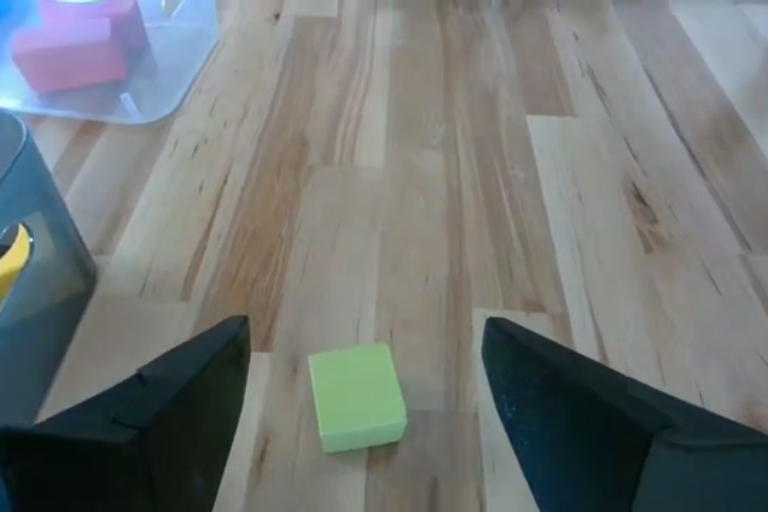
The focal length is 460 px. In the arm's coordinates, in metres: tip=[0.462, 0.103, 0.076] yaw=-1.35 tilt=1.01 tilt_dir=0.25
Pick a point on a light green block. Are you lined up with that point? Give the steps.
Light green block: at (360, 404)
Spot straight below the gripper: (371, 422)
Error right in the picture: about -0.004 m
Error up in the picture: about 0.006 m
Picture right, in the arm's axes = (cos(yaw), sin(yaw)) = (cos(-1.35), sin(-1.35)) = (0.219, -0.976)
Picture up, in the arm's axes = (-sin(yaw), cos(yaw)) = (0.976, 0.219)
Move = error right * picture right + error up * picture up = -0.004 * (0.219, -0.976) + 0.006 * (0.976, 0.219) = (0.005, 0.005) m
New position = tip + move = (0.462, 0.103) + (0.005, 0.005) = (0.467, 0.108) m
Length of the move = sqrt(0.005^2 + 0.005^2) = 0.007 m
Lined up (within 0.02 m)? 0.007 < 0.02, so yes
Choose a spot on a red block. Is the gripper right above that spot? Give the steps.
Red block: at (68, 54)
Spot straight below the gripper: (371, 422)
Error right in the picture: about -0.175 m
Error up in the picture: about 0.219 m
Picture right, in the arm's axes = (cos(yaw), sin(yaw)) = (cos(-1.35), sin(-1.35)) = (0.219, -0.976)
Picture up, in the arm's axes = (-sin(yaw), cos(yaw)) = (0.976, 0.219)
Move = error right * picture right + error up * picture up = -0.175 * (0.219, -0.976) + 0.219 * (0.976, 0.219) = (0.175, 0.219) m
New position = tip + move = (0.462, 0.103) + (0.175, 0.219) = (0.637, 0.322) m
Length of the move = sqrt(0.175^2 + 0.219^2) = 0.280 m
Lined up (within 0.02 m)? 0.280 >= 0.02, so no
